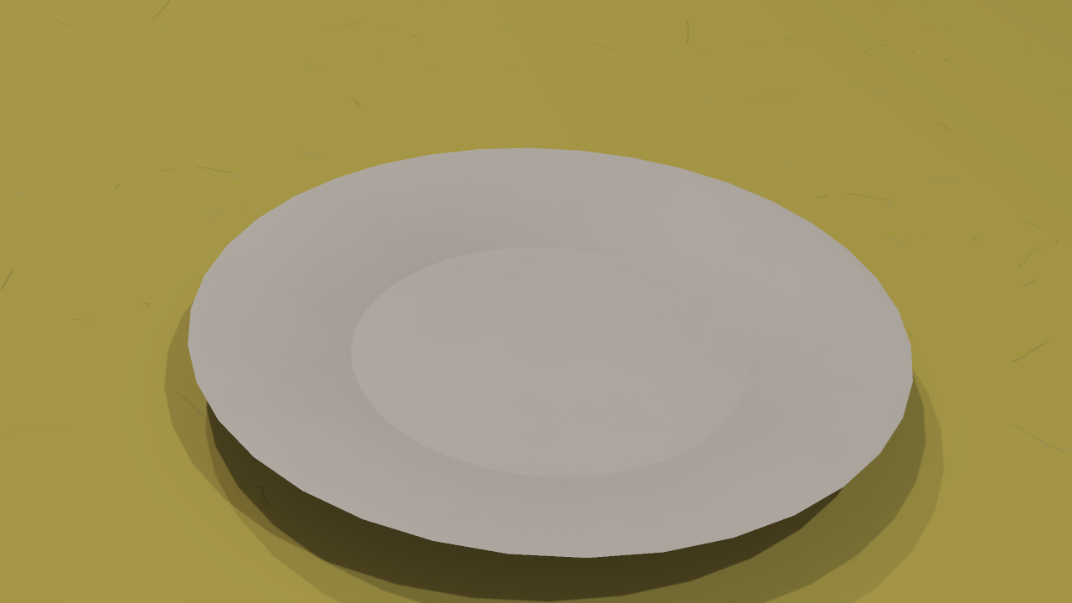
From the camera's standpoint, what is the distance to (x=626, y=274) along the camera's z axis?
38.1 centimetres

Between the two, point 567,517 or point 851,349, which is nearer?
point 567,517

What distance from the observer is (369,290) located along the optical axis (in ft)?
1.201

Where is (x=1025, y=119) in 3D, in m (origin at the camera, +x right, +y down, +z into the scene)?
(0.169, -0.063, 0.487)

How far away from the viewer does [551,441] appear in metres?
0.319

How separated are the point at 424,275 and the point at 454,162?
0.046 meters

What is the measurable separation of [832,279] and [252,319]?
14.7cm

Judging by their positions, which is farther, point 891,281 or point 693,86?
point 693,86

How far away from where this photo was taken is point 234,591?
28.1 centimetres

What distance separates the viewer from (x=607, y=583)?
0.288 metres

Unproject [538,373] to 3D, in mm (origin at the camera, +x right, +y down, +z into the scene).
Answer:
(1, 17, 341)

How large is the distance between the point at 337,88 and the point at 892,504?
0.826ft

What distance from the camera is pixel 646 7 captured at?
557 mm

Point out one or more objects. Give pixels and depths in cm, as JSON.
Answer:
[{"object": "plate", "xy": [550, 353], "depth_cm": 34.8}]

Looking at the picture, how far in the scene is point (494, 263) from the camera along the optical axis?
1.254 feet

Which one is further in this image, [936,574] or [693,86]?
[693,86]

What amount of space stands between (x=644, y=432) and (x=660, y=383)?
2.0 centimetres

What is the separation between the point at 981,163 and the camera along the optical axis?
456 mm
